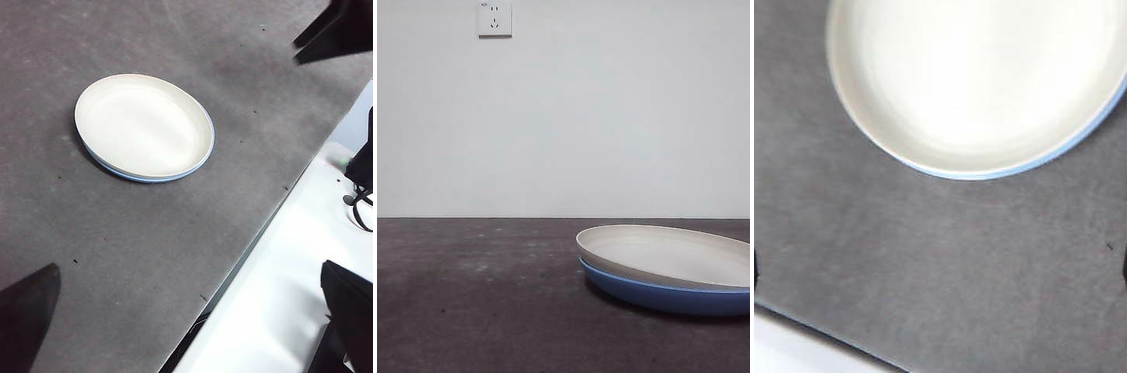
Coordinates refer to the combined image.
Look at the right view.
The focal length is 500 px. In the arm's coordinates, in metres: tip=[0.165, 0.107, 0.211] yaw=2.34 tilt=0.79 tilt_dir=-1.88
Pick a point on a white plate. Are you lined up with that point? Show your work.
White plate: at (986, 20)
Going straight down, the gripper lands at: (1080, 284)
Error right in the image ≈ -0.048 m
Error up in the image ≈ 0.172 m
Image right, in the arm's axes = (cos(yaw), sin(yaw)) = (cos(2.34), sin(2.34)) = (-0.696, 0.718)
Image up, in the arm's axes = (-sin(yaw), cos(yaw)) = (-0.718, -0.696)
Move = error right * image right + error up * image up = -0.048 * (-0.696, 0.718) + 0.172 * (-0.718, -0.696) = (-0.090, -0.154) m
New position = tip + move = (0.165, 0.107) + (-0.090, -0.154) = (0.075, -0.047) m
Distance to move = sqrt((-0.090)^2 + (-0.154)^2) = 0.178 m
Lined up (within 0.02 m)? 0.178 >= 0.02, so no
